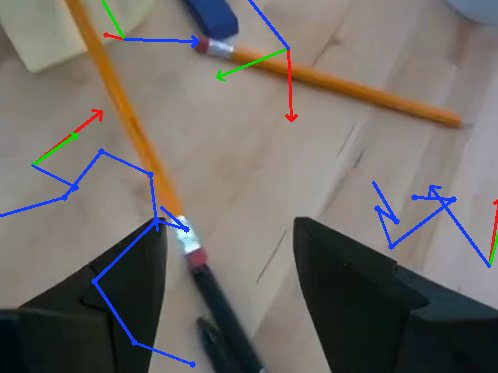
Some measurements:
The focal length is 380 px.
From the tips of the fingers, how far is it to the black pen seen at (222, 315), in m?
About 0.080 meters straight-line.
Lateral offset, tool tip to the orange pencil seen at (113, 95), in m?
Roughly 0.053 meters to the left for the orange pencil seen at (113, 95).
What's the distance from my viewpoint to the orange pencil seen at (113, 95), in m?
Close to 0.191 meters.
